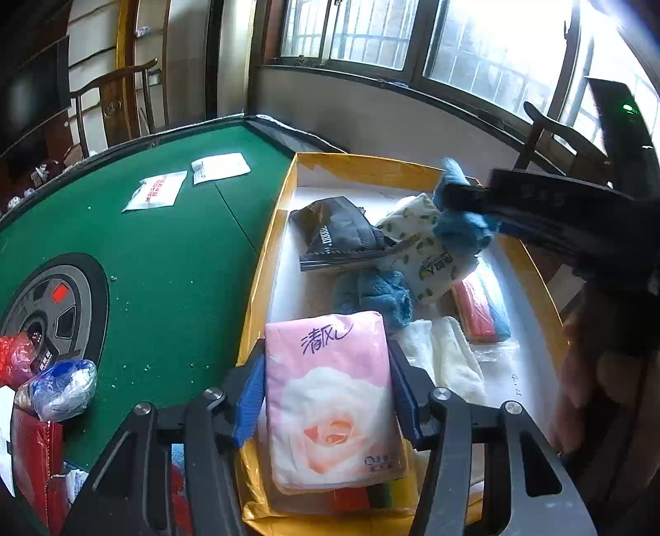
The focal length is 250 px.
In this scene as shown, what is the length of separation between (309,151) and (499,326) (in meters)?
0.352

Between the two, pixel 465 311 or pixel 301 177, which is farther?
pixel 301 177

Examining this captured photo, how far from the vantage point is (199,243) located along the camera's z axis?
212 millimetres

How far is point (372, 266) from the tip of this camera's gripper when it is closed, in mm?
55

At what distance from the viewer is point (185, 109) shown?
150.6 cm

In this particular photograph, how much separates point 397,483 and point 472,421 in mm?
67

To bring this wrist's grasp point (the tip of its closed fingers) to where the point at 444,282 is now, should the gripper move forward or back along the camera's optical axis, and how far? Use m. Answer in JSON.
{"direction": "forward", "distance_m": 0.033}

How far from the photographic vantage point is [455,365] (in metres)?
0.131

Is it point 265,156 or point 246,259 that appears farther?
point 265,156

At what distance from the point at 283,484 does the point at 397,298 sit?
0.107 m

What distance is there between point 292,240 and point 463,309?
149mm

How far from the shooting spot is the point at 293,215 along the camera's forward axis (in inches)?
9.18

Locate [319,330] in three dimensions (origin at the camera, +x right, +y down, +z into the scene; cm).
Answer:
(-0.3, 2.2, 10.5)

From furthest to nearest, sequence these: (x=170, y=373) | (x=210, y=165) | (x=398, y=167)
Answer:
(x=210, y=165) → (x=398, y=167) → (x=170, y=373)

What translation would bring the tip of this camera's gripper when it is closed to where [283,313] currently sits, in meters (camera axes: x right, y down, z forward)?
(-0.029, -0.011, 0.038)

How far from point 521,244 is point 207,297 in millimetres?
284

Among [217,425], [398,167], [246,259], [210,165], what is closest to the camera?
[217,425]

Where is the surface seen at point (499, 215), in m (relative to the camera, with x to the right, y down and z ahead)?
(0.094, -0.035, 0.113)

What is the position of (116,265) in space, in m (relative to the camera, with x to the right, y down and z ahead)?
(-0.202, -0.013, 0.181)

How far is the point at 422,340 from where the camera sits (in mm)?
136

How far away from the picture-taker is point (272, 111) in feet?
4.940

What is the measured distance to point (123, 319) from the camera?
150 millimetres

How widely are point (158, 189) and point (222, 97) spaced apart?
1691mm

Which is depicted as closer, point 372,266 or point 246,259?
point 372,266

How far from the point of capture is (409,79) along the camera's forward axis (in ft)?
2.621

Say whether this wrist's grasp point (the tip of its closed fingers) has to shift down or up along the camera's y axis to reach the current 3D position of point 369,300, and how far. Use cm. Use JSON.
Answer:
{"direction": "up", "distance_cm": 2.3}

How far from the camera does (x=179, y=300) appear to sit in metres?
0.171
